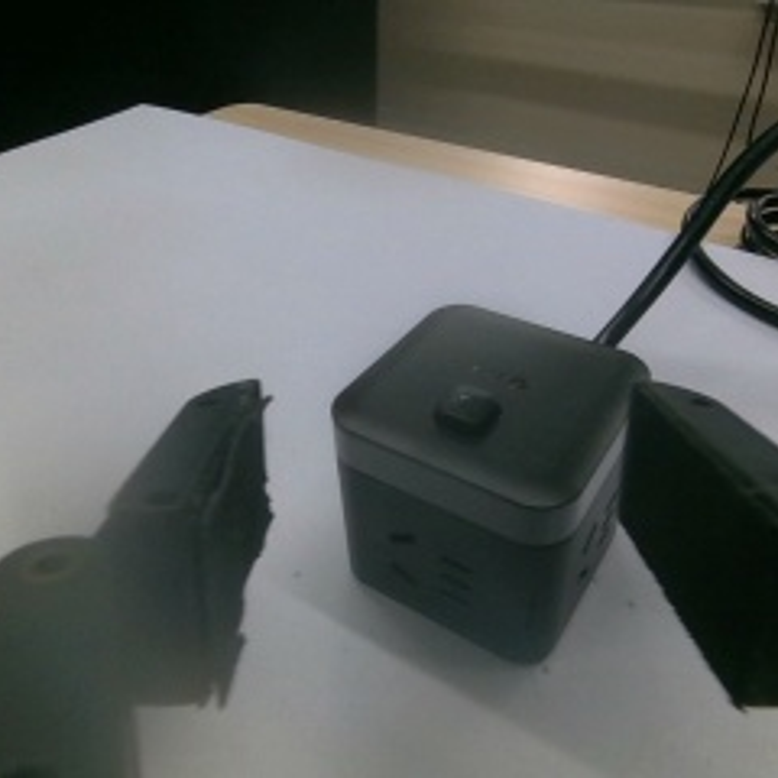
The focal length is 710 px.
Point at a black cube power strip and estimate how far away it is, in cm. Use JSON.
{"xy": [481, 416], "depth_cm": 15.1}
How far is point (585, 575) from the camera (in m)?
0.175
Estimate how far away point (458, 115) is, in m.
1.561
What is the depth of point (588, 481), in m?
0.141
